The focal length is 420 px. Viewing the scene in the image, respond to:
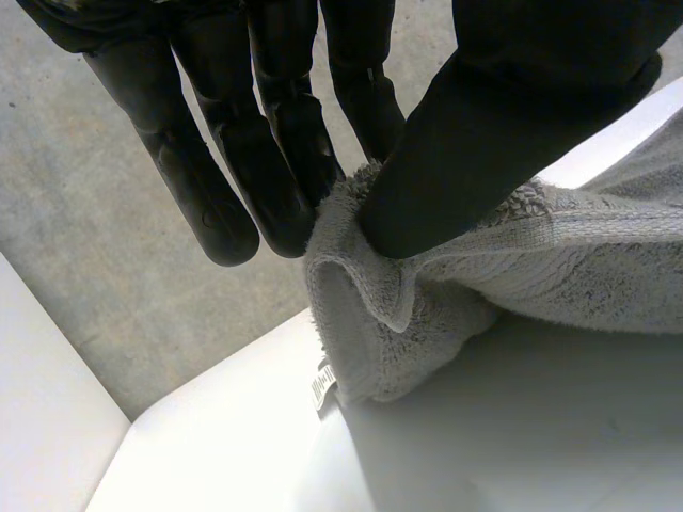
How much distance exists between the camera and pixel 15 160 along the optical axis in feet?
1.914

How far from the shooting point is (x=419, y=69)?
0.697 meters

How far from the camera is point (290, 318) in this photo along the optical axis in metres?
0.689

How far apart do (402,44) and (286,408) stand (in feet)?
1.946

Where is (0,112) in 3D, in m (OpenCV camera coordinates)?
(-0.472, -0.203, 0.573)

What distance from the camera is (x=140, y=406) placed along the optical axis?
0.653 metres

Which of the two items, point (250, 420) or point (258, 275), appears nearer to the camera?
point (250, 420)

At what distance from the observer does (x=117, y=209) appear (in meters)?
0.618

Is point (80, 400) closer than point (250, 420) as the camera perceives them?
No

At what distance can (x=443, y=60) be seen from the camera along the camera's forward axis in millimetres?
703

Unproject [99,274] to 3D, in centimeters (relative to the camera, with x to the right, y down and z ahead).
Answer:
(-36.3, 2.3, 62.3)

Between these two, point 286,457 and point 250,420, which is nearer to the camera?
point 286,457

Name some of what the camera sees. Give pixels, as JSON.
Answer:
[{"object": "white label", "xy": [323, 389]}]

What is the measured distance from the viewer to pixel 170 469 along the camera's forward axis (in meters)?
0.413

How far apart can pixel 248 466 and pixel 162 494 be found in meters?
0.104

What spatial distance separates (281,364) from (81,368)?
0.319m

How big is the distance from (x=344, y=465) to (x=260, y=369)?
0.280 meters

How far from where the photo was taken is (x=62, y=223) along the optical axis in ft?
1.983
